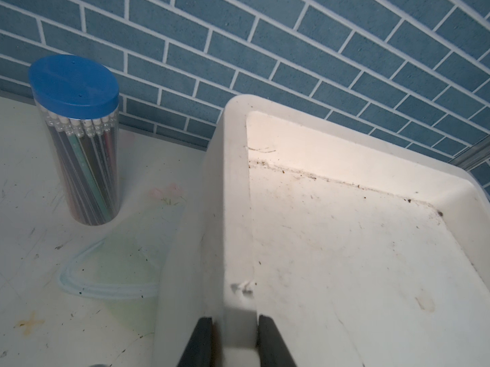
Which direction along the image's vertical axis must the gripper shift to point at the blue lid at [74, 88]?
Up
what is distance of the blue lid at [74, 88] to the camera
Approx. 19.7cm
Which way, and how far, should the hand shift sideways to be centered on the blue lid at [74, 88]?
13.9cm left
